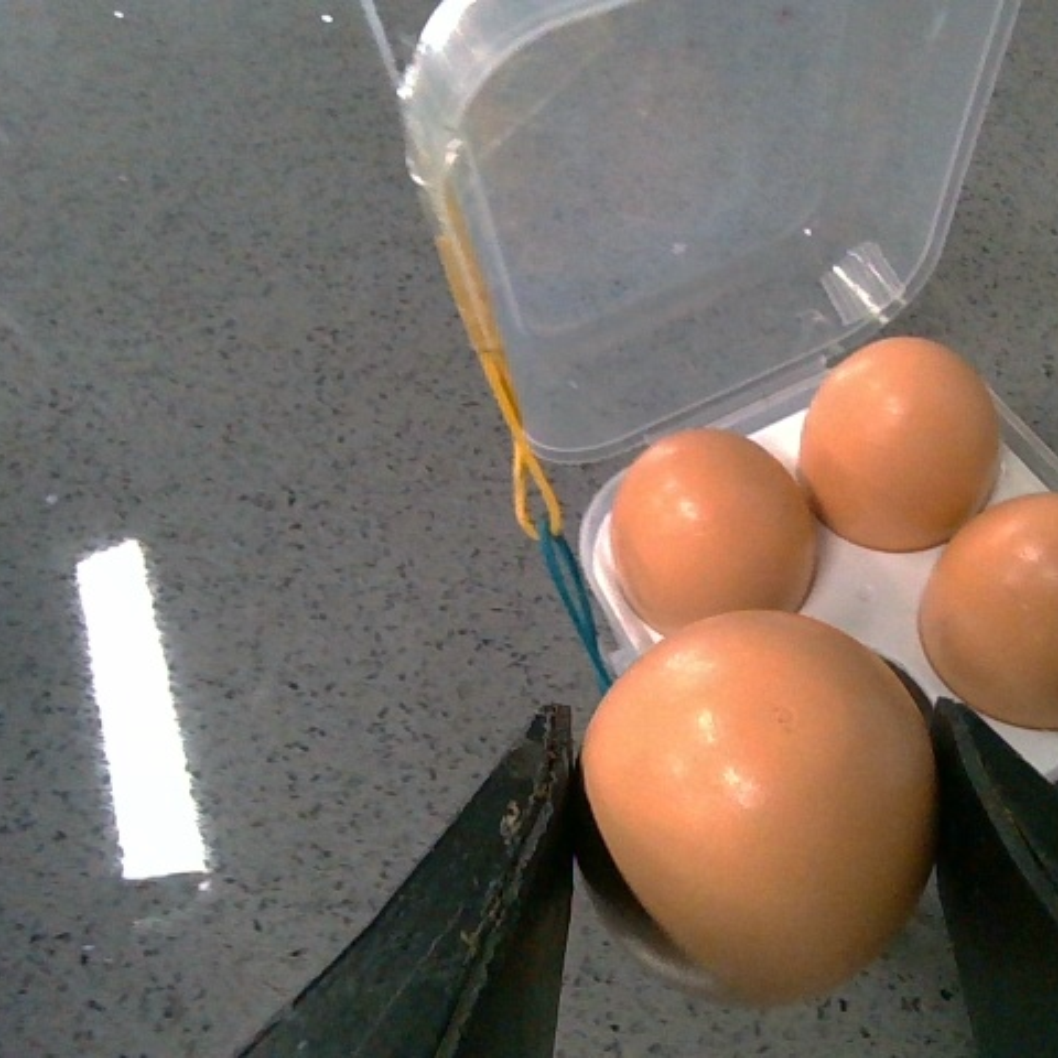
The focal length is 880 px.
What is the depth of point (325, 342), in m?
0.28
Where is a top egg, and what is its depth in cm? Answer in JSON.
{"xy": [902, 446], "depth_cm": 17.5}
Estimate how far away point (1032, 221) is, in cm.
28.6
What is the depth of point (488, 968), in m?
0.06
